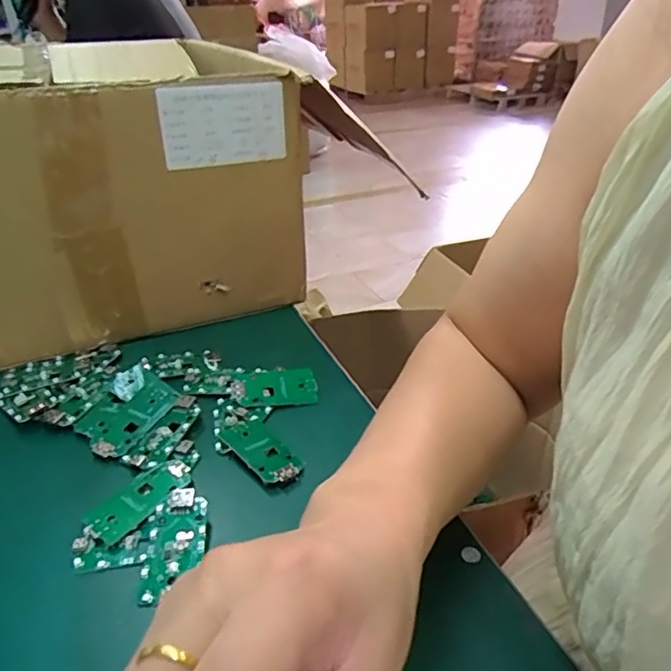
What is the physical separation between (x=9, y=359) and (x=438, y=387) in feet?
1.20

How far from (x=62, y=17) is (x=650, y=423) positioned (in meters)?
1.93

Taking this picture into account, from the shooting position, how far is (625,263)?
0.19 metres

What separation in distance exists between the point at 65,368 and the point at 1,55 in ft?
1.75

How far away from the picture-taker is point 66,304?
1.509 ft

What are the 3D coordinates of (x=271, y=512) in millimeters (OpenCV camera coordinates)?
(-38, 105, 337)

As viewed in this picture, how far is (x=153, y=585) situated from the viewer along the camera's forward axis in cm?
29.1

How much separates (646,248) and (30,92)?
39.1 cm

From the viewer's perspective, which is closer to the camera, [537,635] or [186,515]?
[537,635]

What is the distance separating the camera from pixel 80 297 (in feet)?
1.51

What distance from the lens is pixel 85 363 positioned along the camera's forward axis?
46.0 centimetres

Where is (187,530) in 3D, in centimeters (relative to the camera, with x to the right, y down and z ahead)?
(-8.3, 10.9, 31.6)

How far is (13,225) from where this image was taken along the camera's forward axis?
1.412ft

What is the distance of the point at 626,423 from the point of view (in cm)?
18.3

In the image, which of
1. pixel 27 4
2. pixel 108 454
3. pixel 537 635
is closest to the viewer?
pixel 537 635

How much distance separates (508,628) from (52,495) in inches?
10.74

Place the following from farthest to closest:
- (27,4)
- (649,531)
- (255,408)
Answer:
1. (27,4)
2. (255,408)
3. (649,531)

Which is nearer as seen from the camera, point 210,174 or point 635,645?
point 635,645

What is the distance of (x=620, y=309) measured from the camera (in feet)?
0.65

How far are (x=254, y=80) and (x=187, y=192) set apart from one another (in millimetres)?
102

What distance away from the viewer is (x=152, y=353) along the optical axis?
1.541ft

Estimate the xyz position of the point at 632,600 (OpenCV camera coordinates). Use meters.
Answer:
(0.086, 0.077, 0.163)

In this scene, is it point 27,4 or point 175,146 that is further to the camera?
point 27,4
